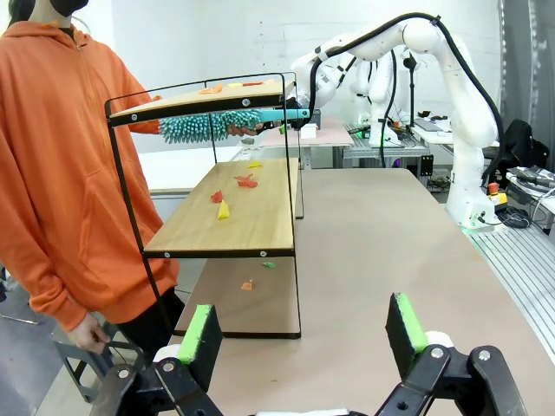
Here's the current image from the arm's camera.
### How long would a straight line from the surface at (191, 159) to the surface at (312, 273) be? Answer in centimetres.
Approximately 103.6 cm

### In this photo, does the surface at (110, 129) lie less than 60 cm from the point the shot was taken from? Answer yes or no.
Yes

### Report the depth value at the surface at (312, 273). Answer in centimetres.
Approximately 58.7 cm

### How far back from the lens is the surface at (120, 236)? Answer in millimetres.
Approximately 555 mm

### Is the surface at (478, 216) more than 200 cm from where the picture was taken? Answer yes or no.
No

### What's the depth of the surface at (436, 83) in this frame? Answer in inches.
Approximately 128.4 in

